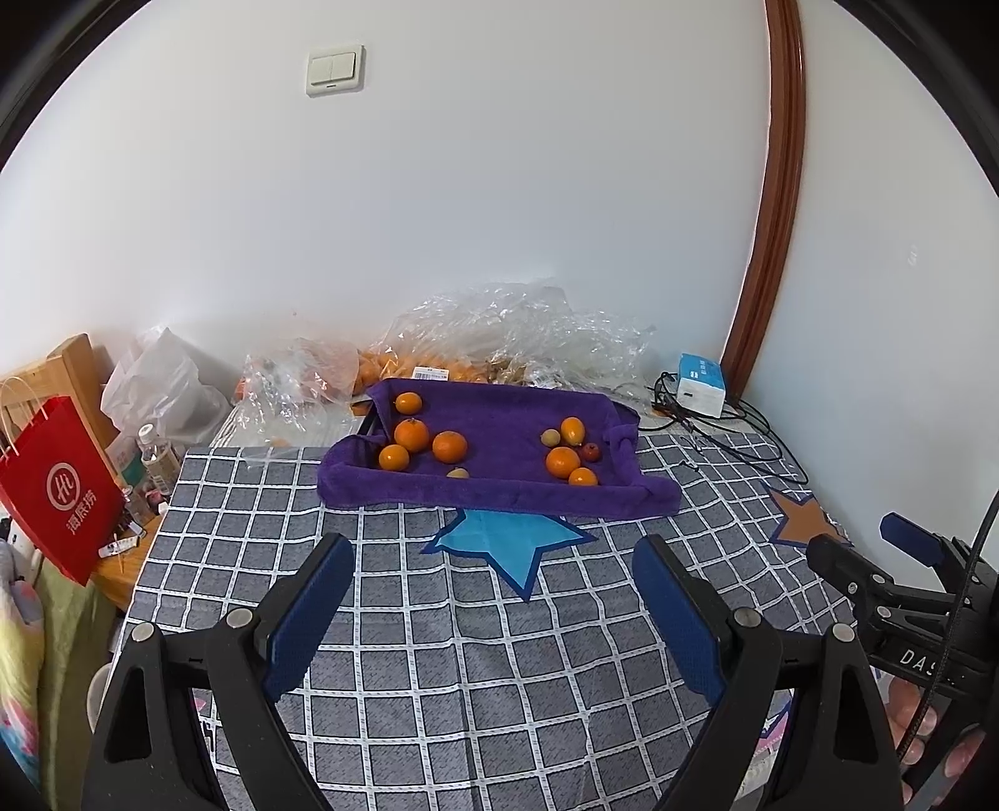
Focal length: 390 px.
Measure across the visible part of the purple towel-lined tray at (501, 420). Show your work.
Physical size ≈ 34.7 cm
Opposite edges: (338, 442), (635, 454)
Apparent size = √((635 - 338)² + (454 - 442)²) = 297 px
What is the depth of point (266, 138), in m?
0.39
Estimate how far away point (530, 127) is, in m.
0.45
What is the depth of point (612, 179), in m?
0.51
